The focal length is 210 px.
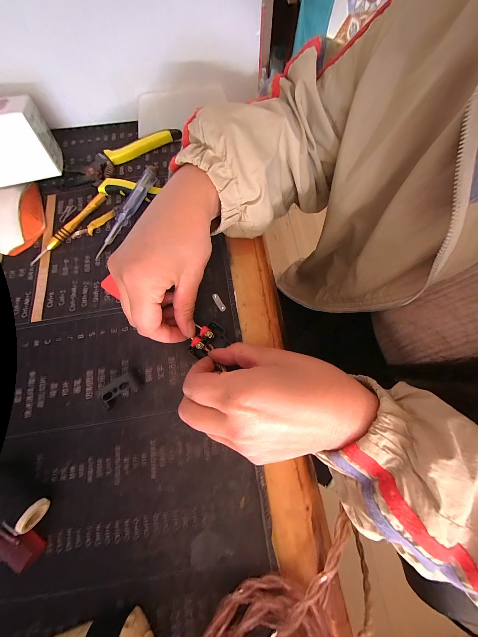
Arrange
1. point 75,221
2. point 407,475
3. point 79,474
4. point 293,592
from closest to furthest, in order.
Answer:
point 407,475 < point 293,592 < point 79,474 < point 75,221

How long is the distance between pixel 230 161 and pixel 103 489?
0.29 meters

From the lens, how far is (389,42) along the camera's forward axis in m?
0.15

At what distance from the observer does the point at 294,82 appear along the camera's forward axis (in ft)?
0.72

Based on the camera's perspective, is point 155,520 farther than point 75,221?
No

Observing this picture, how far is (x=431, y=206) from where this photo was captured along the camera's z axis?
175 millimetres

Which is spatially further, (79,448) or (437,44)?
(79,448)

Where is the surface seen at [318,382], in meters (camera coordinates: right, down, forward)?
(0.051, 0.041, 0.138)

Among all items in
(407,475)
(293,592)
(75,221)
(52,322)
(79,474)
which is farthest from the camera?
(75,221)

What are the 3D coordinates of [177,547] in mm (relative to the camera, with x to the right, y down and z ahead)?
(-49, 183, 171)

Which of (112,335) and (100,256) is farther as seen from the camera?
(100,256)

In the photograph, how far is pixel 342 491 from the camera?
0.16 metres

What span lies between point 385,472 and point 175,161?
0.27 m

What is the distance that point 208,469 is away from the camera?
185 mm

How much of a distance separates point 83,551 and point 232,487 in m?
0.13

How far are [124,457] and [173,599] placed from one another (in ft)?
0.35

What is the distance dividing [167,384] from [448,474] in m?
0.20

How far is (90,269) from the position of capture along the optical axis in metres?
0.24

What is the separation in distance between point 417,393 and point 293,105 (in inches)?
11.44

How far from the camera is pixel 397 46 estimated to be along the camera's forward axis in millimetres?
152

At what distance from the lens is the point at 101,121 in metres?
0.30

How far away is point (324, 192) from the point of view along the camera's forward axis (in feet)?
0.93

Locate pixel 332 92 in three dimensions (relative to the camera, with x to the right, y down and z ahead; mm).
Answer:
(88, -215, 203)
